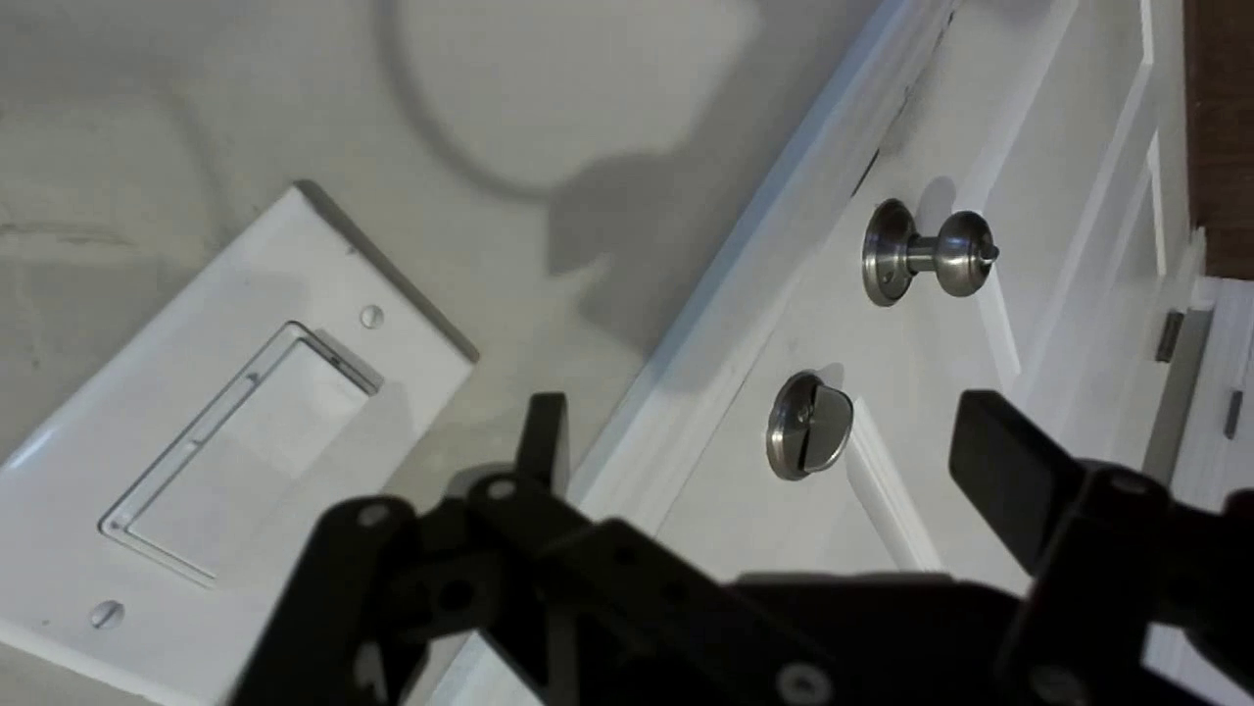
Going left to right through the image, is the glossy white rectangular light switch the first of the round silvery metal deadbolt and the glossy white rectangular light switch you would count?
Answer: Yes
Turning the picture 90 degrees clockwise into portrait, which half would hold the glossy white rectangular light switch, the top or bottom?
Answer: Top
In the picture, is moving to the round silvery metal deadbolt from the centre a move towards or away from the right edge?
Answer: Towards
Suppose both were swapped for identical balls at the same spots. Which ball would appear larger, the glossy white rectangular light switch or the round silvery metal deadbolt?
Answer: The glossy white rectangular light switch
